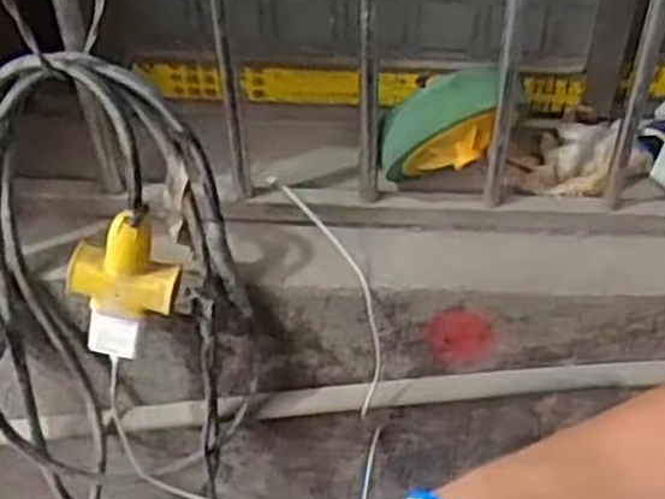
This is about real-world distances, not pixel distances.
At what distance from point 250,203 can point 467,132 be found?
0.21 meters

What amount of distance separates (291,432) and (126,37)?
1.455ft

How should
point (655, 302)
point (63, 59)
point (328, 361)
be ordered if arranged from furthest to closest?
point (328, 361)
point (655, 302)
point (63, 59)

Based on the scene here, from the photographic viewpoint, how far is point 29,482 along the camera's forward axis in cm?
113.6

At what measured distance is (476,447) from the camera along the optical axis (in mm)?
1057

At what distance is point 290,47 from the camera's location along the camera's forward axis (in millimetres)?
933

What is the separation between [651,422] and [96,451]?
70.7 cm

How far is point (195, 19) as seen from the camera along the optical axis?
0.92 m

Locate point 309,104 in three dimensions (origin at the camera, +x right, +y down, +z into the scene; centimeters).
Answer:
(-2.2, -15.0, 96.7)

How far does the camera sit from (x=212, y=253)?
810 mm

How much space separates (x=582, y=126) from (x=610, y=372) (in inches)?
9.82

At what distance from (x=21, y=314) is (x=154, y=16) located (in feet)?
0.99

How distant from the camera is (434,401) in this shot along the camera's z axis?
3.125ft

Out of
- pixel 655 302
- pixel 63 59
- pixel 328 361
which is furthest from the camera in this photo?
pixel 328 361

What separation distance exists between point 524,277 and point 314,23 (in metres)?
0.32

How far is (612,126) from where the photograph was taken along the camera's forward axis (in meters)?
0.90

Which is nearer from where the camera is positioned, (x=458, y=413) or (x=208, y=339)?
(x=208, y=339)

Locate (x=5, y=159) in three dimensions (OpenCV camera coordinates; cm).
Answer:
(-25.5, -7.2, 78.5)

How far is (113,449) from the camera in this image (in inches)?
40.40

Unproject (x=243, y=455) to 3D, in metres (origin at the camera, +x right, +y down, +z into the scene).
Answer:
(-0.097, 0.232, 1.078)

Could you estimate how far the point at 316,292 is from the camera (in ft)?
2.81
